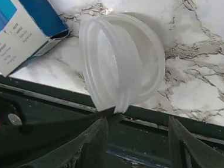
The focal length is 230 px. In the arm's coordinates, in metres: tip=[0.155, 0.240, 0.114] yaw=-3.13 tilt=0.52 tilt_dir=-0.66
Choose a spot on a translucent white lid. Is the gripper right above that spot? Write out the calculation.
Translucent white lid: at (123, 60)
Going straight down, the gripper lands at: (183, 62)
Error right in the image ≈ -0.033 m
Error up in the image ≈ 0.021 m
Image right, in the arm's axes = (cos(yaw), sin(yaw)) = (cos(-3.13), sin(-3.13)) = (-1.000, -0.012)
Image up, in the arm's axes = (-sin(yaw), cos(yaw)) = (0.012, -1.000)
Move = error right × image right + error up × image up = -0.033 × (-1.000, -0.012) + 0.021 × (0.012, -1.000) = (0.033, -0.021) m
New position = tip + move = (0.155, 0.240) + (0.033, -0.021) = (0.188, 0.219) m
Distance to move = √(0.033² + (-0.021)²) = 0.039 m
Lined up (within 0.02 m)? 0.039 ≥ 0.02, so no
